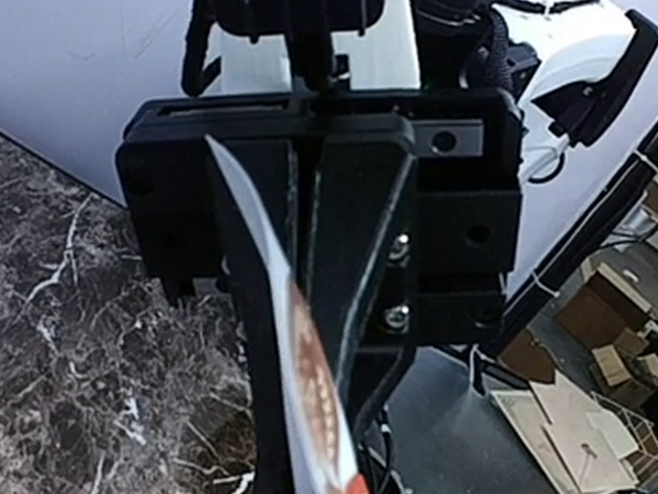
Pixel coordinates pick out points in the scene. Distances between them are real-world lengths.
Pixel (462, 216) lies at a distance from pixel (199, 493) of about 14.5 inches.
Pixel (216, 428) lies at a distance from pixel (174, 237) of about 15.1 inches.
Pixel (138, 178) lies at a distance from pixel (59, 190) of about 21.1 inches.
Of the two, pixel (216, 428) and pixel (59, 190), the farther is pixel (59, 190).
